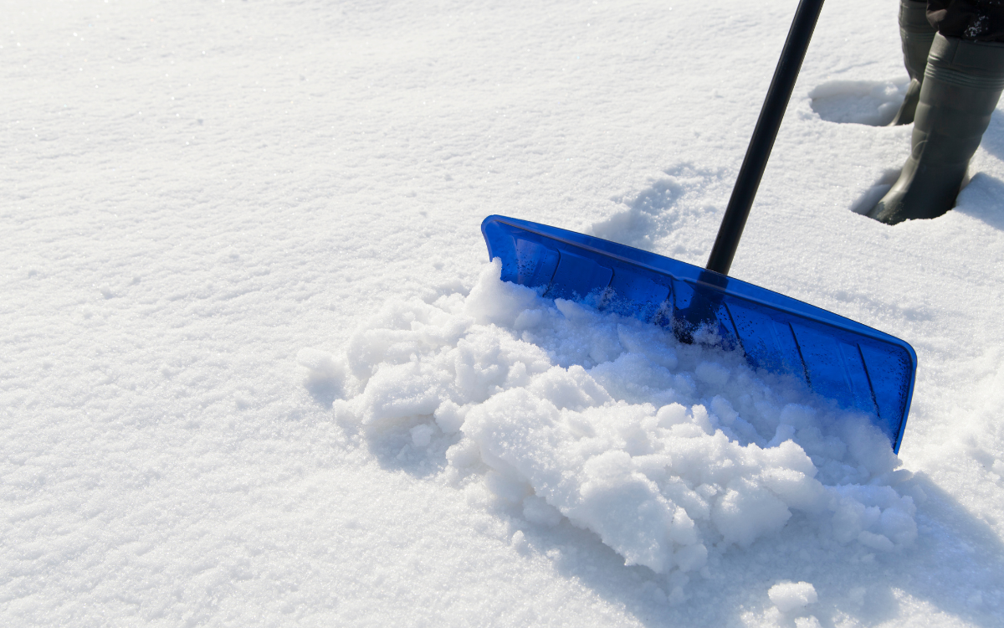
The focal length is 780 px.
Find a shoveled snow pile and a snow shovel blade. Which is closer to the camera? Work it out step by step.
Shoveled snow pile: at (617, 426), depth ≈ 79.3 cm
Snow shovel blade: at (722, 306), depth ≈ 89.8 cm
Compare the depths: 79.3 < 89.8
Answer: shoveled snow pile
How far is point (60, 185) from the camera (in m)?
1.244
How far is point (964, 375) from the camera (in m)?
0.954
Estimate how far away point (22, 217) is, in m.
1.167
